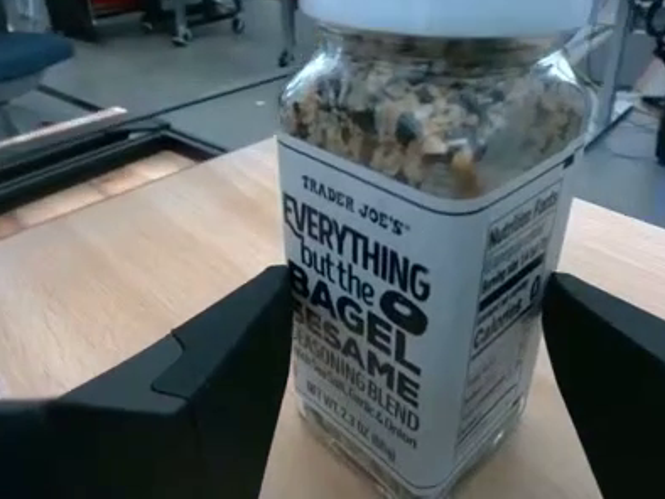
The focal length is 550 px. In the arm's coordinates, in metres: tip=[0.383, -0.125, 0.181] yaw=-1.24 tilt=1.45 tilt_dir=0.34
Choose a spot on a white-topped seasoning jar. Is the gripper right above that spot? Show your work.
White-topped seasoning jar: pixel (437, 105)
Going straight down, the gripper lands at: (429, 431)
Gap right in the picture ~ 0.003 m
Gap up in the picture ~ -0.016 m (measured parallel to the ground, though from here the point appears above the landing spot)
Picture right, in the arm's axes = (cos(yaw), sin(yaw)) = (cos(-1.24), sin(-1.24)) = (0.325, -0.946)
Picture up, in the arm's axes = (-sin(yaw), cos(yaw)) = (0.946, 0.325)
Move = gap right * picture right + gap up * picture up = 0.003 * (0.325, -0.946) + (-0.016) * (0.946, 0.325) = (-0.014, -0.008) m
Goal = tip + move = (0.383, -0.125) + (-0.014, -0.008) = (0.369, -0.133) m
Length of the move = sqrt((-0.014)**2 + (-0.008)**2) = 0.016 m
Lined up (within 0.02 m)? 0.016 < 0.02, so yes
